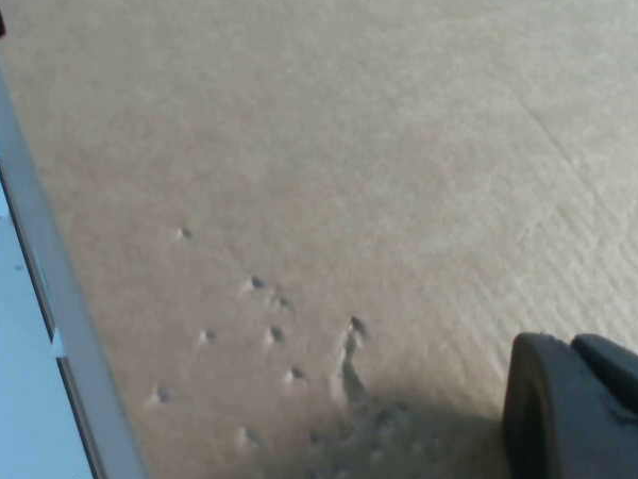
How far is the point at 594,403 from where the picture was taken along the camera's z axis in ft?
0.301

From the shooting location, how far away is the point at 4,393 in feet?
1.188

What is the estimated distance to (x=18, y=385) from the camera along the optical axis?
36.6cm

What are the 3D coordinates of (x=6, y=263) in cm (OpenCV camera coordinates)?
(-19.0, 1.5, 39.4)

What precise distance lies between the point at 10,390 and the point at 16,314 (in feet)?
0.147

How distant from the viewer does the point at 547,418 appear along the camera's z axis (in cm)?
9.1

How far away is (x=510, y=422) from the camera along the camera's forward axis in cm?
11.4

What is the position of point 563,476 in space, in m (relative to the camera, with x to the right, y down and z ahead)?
(0.028, 0.028, 0.075)

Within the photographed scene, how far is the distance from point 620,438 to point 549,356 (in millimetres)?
25

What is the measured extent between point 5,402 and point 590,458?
1.168 ft

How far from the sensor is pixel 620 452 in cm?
8.0

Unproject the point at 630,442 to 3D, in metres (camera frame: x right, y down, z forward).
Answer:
(0.040, 0.026, 0.083)

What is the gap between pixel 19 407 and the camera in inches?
14.22

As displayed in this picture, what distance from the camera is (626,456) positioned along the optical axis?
0.079m

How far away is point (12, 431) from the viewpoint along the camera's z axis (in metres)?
0.356
